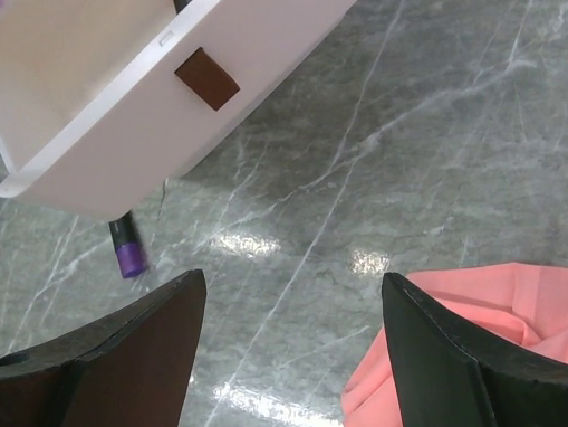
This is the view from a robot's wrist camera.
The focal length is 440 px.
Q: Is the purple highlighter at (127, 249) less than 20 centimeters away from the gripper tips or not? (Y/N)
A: N.
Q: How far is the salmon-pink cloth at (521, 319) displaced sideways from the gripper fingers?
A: Looks like 16.5 centimeters to the right.
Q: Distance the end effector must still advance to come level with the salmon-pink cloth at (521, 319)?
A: That'd be 7.5 centimeters.
